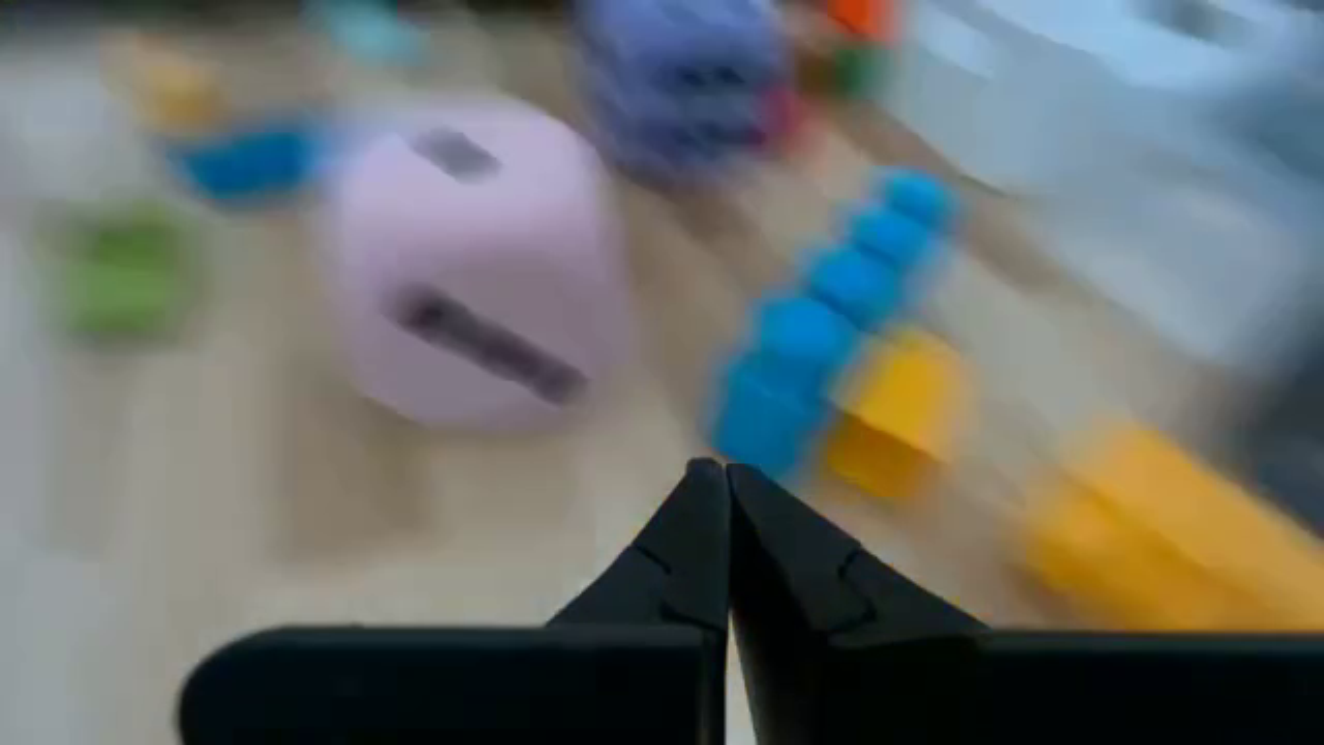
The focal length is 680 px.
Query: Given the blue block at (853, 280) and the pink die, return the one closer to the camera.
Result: The pink die.
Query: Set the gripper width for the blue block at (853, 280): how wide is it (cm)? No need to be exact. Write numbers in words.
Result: Three centimetres.
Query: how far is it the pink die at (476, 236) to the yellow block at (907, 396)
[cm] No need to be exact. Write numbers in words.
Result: Fourteen centimetres.
